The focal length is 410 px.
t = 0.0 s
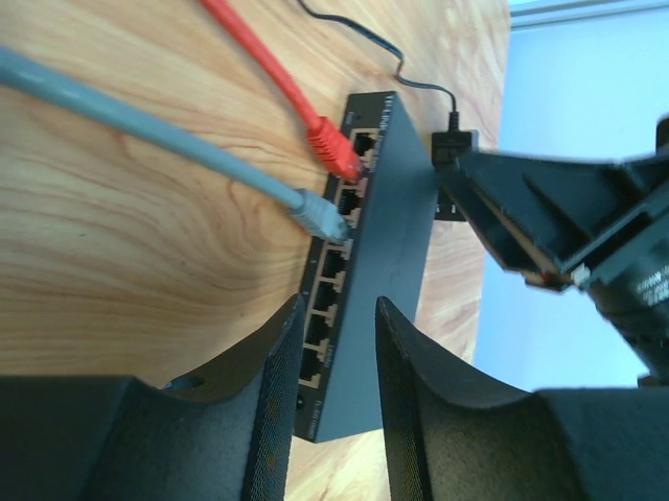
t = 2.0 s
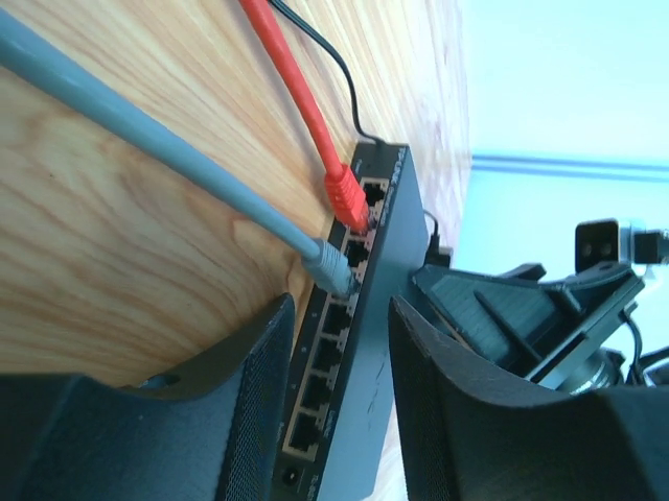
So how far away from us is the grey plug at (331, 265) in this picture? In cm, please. Roughly 14.5 cm.
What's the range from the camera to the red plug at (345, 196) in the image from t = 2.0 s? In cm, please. Roughly 15.4 cm.
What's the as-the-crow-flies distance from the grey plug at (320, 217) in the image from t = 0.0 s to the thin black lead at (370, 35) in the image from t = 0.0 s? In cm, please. Roughly 10.0 cm.
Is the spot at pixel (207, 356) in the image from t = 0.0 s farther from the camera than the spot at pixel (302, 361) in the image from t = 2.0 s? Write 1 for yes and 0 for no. 0
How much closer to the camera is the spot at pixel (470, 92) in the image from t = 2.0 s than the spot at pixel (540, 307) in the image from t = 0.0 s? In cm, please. 9.8 cm.
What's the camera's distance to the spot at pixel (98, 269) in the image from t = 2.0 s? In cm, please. Roughly 7.8 cm.
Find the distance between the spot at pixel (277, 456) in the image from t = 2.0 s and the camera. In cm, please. Roughly 14.7 cm.
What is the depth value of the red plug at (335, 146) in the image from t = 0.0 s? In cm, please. Roughly 16.5 cm.
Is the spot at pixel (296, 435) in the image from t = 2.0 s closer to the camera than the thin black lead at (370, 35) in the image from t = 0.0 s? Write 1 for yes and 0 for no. 1
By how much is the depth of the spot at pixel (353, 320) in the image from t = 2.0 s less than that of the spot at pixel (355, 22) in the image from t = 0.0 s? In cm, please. 2.6 cm.
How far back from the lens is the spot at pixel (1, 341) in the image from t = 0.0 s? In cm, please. Roughly 8.3 cm.
